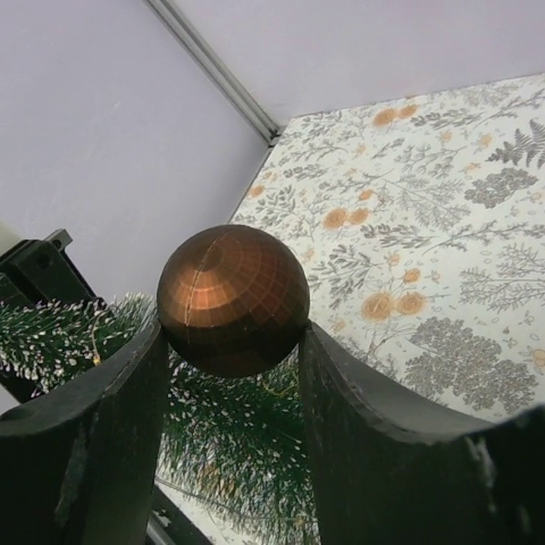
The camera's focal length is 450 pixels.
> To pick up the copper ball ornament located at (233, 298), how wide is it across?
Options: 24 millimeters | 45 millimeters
45 millimeters
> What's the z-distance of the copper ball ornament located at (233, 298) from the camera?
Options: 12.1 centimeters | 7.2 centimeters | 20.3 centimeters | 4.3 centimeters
12.1 centimeters
